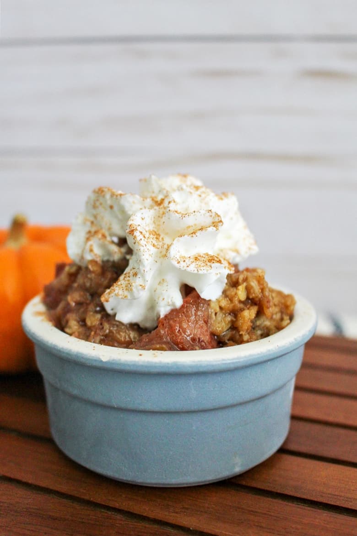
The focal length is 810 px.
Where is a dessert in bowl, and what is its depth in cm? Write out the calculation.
Pixel: (166, 339)
Opposite edges: (143, 184), (190, 484)
Size in the image = √((190 - 143)² + (484 - 184)²) = 304 px
Real size ≈ 9.3 cm
Depth = focal length · real size / size in the image = 810 · 9.3 / 304 = 24.8 cm
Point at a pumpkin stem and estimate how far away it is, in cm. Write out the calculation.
Pixel: (16, 232)
Opposite edges: (13, 247), (21, 214)
Size in the image = √((21 - 13)² + (247 - 214)²) = 34 px
Real size ≈ 1.5 cm
Depth = focal length · real size / size in the image = 810 · 1.5 / 34 = 35.7 cm
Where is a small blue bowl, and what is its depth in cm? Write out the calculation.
Pixel: (168, 401)
Opposite edges: (48, 401), (290, 403)
Size in the image = √((290 - 48)² + (403 - 401)²) = 242 px
Real size ≈ 7.1 cm
Depth = focal length · real size / size in the image = 810 · 7.1 / 242 = 23.8 cm
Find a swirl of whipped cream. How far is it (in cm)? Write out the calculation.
Pixel: (160, 243)
Opposite edges: (69, 253), (250, 234)
Size in the image = √((250 - 69)² + (253 - 234)²) = 182 px
Real size ≈ 5.8 cm
Depth = focal length · real size / size in the image = 810 · 5.8 / 182 = 25.8 cm
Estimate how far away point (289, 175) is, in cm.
46.4
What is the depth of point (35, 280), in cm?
32.3
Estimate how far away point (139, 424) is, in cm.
23.6
